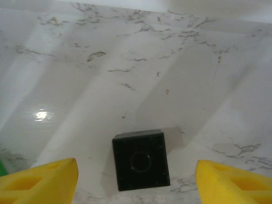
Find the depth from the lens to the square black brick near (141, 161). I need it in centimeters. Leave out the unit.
10.1
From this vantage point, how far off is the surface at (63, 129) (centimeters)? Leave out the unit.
12.5
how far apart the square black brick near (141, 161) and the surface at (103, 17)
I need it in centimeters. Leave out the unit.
10.6
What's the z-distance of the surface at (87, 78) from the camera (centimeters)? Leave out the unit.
12.5
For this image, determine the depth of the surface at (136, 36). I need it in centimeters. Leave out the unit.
12.4
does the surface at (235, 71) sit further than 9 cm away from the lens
yes
